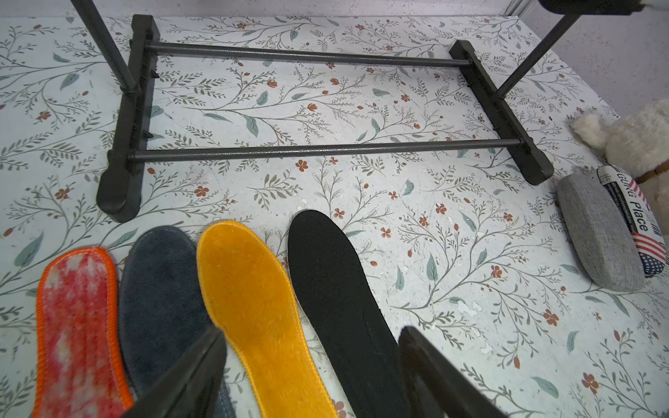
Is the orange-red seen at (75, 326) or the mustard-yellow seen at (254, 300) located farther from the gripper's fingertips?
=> The orange-red.
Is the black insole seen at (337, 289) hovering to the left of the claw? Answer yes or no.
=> No.
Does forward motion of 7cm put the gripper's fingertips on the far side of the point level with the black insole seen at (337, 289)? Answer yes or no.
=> No.
